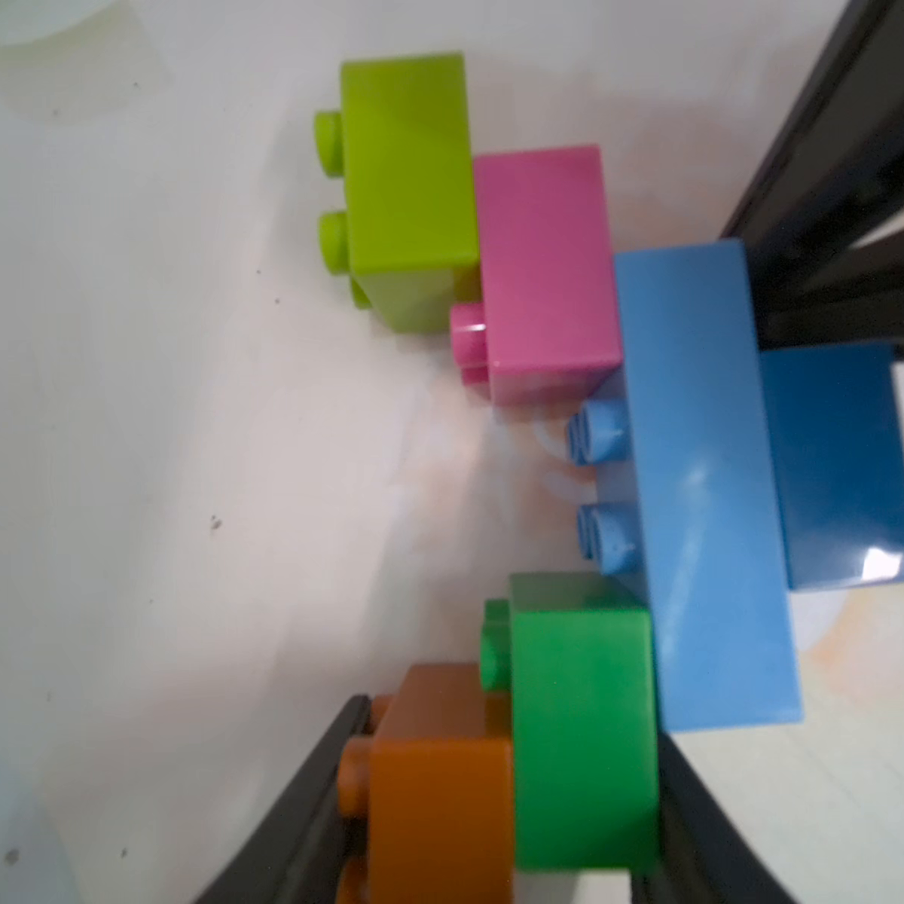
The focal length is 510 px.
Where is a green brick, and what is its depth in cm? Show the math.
Position in the image: (391, 142)
Edges: (346, 200), (473, 190)
Apparent size = sqrt((473 - 346)^2 + (200 - 190)^2) = 127 px
Actual size: about 2.2 cm
Depth = focal length * actual size / apparent size = 510 * 2.2 / 127 = 8.8 cm
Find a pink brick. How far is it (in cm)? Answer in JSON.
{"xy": [542, 334], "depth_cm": 8.3}
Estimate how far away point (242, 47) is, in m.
0.121
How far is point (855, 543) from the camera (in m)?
0.076
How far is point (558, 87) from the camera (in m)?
0.117
